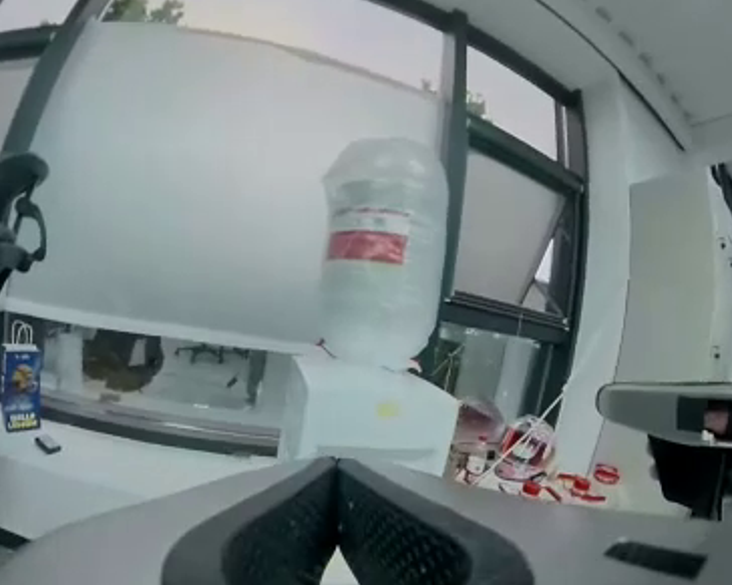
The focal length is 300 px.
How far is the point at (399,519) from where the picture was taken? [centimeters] Roughly 7.1 cm
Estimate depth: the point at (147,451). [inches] Roughly 32.0 in
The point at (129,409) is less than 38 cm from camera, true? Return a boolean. False
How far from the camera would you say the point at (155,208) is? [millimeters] Roughly 935 mm
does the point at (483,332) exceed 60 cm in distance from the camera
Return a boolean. True
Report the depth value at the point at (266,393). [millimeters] Roughly 1109 mm
